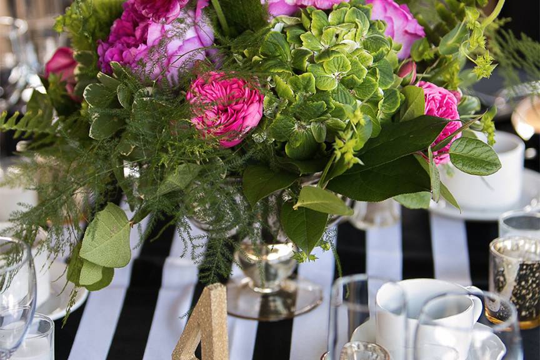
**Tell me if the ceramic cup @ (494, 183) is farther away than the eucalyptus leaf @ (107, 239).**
Yep.

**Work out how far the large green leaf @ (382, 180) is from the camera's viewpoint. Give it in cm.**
The z-distance from the camera to the large green leaf @ (382, 180) is 101.6 cm.

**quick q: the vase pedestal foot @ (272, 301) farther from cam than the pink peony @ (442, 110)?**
Yep.

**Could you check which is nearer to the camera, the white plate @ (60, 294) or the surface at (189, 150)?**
Between the surface at (189, 150) and the white plate @ (60, 294), the nearer to the camera turns out to be the surface at (189, 150).

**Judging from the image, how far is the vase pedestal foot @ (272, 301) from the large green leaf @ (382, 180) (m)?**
The vase pedestal foot @ (272, 301) and the large green leaf @ (382, 180) are 0.300 m apart.

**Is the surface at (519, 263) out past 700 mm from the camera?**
Yep.

